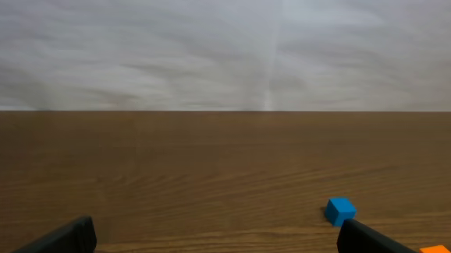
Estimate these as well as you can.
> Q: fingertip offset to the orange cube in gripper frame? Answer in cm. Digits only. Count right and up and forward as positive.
(25.6, -17.9, 15.4)
